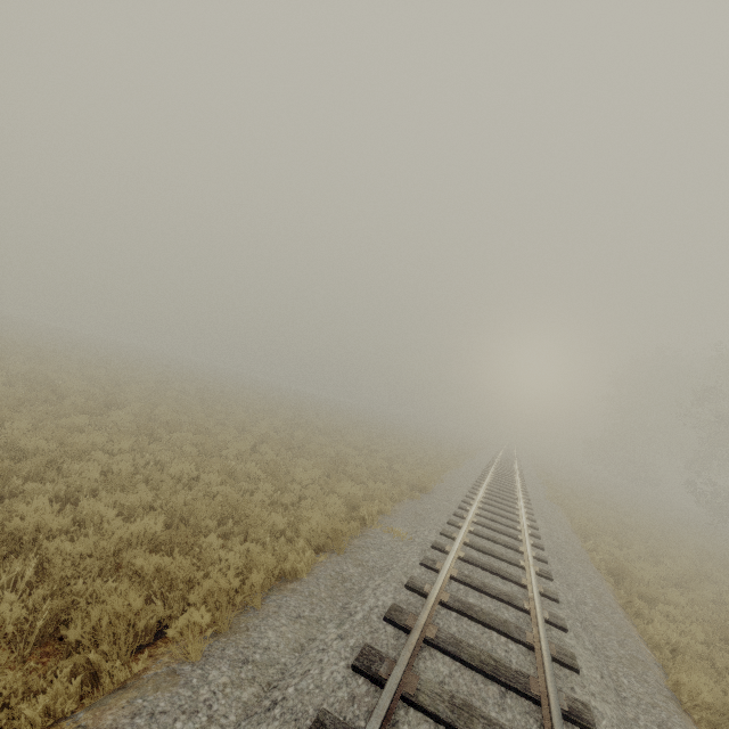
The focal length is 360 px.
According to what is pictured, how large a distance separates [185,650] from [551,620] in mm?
5597

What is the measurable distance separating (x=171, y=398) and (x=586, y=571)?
59.9ft

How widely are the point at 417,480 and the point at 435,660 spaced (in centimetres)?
956

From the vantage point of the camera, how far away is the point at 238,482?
10.1m

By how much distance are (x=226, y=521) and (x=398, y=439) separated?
21470 mm

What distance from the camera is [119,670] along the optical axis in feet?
11.9

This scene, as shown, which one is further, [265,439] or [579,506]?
[579,506]

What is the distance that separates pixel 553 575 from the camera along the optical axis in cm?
821

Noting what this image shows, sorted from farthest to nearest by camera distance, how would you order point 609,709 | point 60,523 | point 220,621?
point 60,523 > point 609,709 > point 220,621

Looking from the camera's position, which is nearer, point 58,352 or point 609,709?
point 609,709

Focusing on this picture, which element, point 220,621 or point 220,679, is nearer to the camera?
point 220,679

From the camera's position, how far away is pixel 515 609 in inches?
242

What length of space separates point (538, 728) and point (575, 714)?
61 cm

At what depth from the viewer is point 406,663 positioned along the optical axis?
3836mm

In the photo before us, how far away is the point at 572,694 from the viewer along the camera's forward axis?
445 centimetres

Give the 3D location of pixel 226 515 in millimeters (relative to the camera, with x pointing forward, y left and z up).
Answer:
(7297, 2771, -3021)

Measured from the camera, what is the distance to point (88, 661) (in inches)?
143

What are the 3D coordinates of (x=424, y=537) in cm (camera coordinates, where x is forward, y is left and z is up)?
(842, -138, -399)

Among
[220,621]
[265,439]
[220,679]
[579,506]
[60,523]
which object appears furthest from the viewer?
[579,506]

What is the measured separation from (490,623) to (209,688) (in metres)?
3.97

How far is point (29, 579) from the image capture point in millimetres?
4309

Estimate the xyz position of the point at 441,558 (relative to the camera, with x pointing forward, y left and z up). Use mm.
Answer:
(7418, -1565, -3952)
